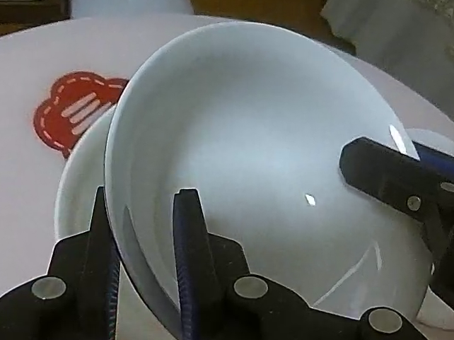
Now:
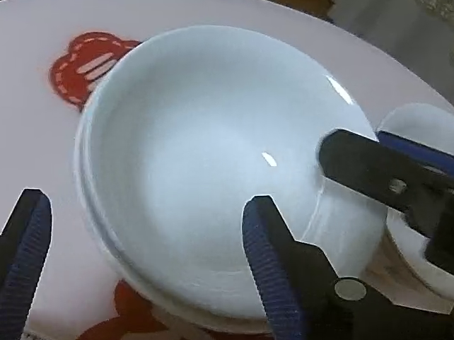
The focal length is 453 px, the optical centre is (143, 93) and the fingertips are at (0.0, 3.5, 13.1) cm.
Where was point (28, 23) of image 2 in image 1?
[11, 67]
